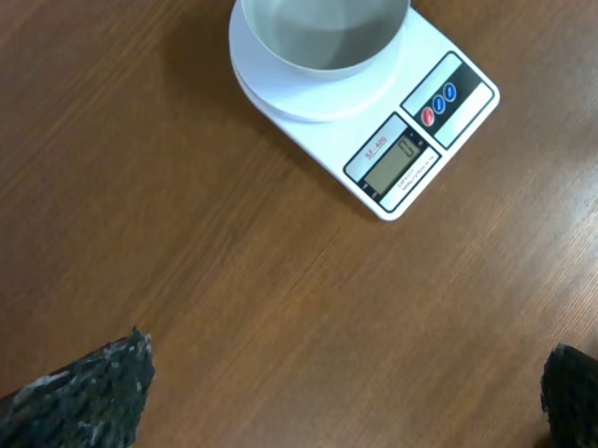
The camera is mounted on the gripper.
The scale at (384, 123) lies to the gripper's right.
The approach-axis offset between the TCP and the scale is 278 millimetres.
